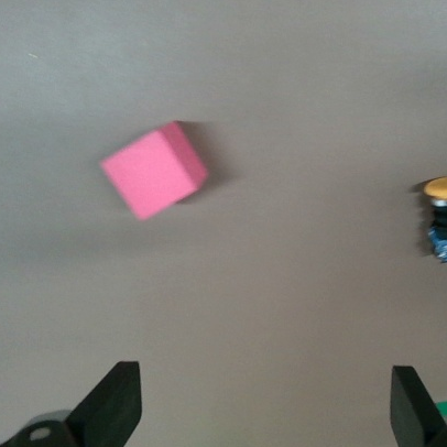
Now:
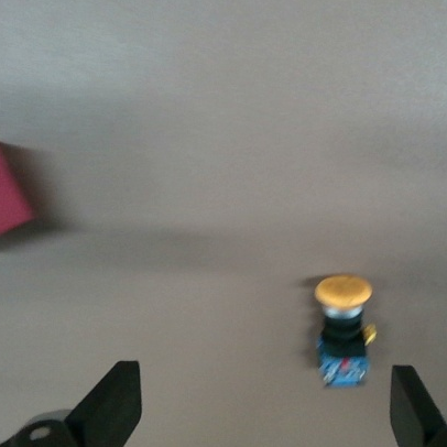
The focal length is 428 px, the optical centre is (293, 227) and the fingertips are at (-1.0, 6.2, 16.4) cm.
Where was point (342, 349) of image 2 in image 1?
out of view
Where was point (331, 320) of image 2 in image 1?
[440, 209]
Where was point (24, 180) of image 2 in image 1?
[200, 146]
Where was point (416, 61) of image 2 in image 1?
out of view
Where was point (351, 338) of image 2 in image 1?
out of view
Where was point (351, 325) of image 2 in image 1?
out of view
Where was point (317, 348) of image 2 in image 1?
[430, 236]
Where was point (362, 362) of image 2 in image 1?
out of view
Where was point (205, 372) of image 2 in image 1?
[344, 272]
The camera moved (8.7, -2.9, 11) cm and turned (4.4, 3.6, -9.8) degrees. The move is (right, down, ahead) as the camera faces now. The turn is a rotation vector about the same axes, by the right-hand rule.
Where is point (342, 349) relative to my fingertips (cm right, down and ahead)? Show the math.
Match in image 1: out of view, so can't triangulate
Depth by eye ≈ 31.0 cm
Right of the camera = (x - centre x) × depth / focal length = (342 - 293) × 31.0 / 428 = 3.5 cm
Down from the camera = (y - centre y) × depth / focal length = (349 - 227) × 31.0 / 428 = 8.8 cm
Offset = (right, down, depth) - fingertips = (3.5, 8.8, 31.0) - (-1.0, 6.2, 16.4) = (4.5, 2.6, 14.6) cm
Between the fingers? no
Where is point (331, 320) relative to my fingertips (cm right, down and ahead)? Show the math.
Match in image 1: (440, 209)
Lens distortion: small
Corrected for the turn = (440, 209) rotated by (-4.4, -3.6, 9.8) degrees = (409, 264)
Shift in x = 409 - 331 = 78 px
Pixels from centre = 409 - 293 = 116 px
Depth = (focal length × move right - pixels from centre × move ahead) / shift = (428 × 8.7 - 116 × 11) / 78 = (3723.6 - 1276) / 78 = 2447.6 / 78 = 31.4 cm
Right of the camera ≈ 2.9 cm
Down from the camera ≈ 6.9 cm
Offset = (right, down, depth) - fingertips = (2.9, 6.9, 31.4) - (-1.0, 6.2, 16.4) = (3.9, 0.7, 15.0) cm
Between the fingers? no
